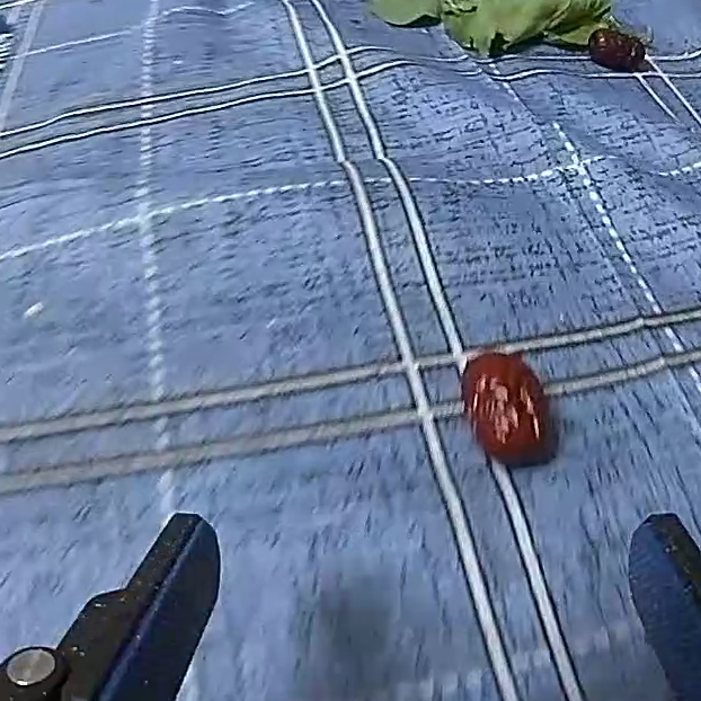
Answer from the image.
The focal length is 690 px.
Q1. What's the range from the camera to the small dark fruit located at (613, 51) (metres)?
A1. Approx. 0.296 metres

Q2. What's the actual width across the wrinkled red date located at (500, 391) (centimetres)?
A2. Approx. 2.1 centimetres

